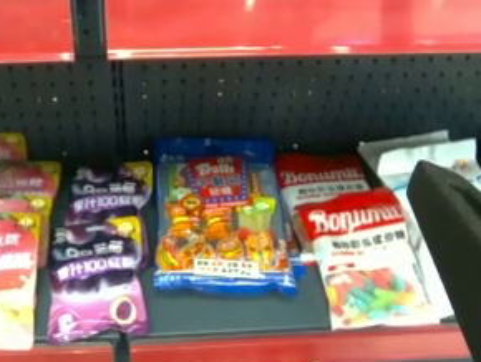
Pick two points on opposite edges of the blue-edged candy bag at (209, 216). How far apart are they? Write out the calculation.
True size: about 15.0 cm
Endpoints: (160, 216), (283, 217)
Apparent size = sqrt((283 - 160)^2 + (217 - 216)^2) = 123 px
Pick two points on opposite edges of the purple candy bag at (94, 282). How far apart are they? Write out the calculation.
True size: about 9.7 cm
Endpoints: (52, 285), (138, 280)
Apparent size = sqrt((138 - 52)^2 + (285 - 280)^2) = 86 px
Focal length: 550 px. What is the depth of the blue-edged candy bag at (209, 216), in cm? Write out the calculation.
Distance from the camera = focal length * true size / apparent size = 550 * 15.0 / 123 = 67.1 cm
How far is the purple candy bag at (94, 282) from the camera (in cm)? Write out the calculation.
Distance from the camera = focal length * true size / apparent size = 550 * 9.7 / 86 = 62.0 cm
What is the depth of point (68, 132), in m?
0.738
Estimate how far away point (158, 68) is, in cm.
68.1
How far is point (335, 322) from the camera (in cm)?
60.6
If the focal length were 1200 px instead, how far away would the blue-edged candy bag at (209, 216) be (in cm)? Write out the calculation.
Distance from the camera = focal length * true size / apparent size = 1200 * 15.0 / 123 = 146.3 cm
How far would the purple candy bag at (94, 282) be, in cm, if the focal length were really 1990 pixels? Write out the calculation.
Distance from the camera = focal length * true size / apparent size = 1990 * 9.7 / 86 = 224.5 cm
